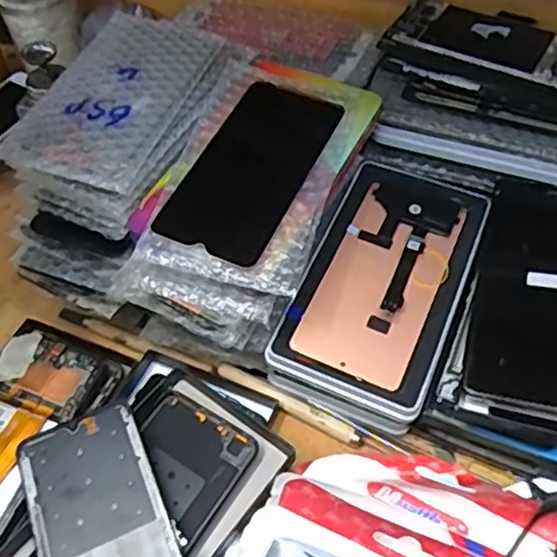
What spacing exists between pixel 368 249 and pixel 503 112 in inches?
5.11

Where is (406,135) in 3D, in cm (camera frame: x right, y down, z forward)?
(9.4, -10.6, 48.8)

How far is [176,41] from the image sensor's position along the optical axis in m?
0.461

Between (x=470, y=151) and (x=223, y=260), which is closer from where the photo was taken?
(x=223, y=260)

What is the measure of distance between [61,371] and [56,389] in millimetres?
14

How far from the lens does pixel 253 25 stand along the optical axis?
528 millimetres

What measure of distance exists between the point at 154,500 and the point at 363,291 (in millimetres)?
184

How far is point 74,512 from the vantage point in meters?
0.370

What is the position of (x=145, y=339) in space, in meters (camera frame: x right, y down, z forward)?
(-0.095, 0.043, 0.466)

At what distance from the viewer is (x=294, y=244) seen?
389 mm

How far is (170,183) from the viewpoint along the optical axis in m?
0.410

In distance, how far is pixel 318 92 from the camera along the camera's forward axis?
1.506 feet

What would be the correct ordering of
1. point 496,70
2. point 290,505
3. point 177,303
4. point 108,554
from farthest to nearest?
point 496,70 > point 177,303 > point 108,554 > point 290,505

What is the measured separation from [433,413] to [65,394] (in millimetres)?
243

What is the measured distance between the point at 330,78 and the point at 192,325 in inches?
8.56

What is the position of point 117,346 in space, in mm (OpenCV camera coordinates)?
(-118, 50, 476)

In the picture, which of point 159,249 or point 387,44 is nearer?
point 159,249

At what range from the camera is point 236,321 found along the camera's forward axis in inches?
15.65

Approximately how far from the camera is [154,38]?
1.511ft

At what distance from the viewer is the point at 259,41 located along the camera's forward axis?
1.694ft

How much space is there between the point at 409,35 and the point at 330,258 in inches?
6.49

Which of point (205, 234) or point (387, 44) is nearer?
point (205, 234)

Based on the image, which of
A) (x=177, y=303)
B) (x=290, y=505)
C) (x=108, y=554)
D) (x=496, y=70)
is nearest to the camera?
(x=290, y=505)
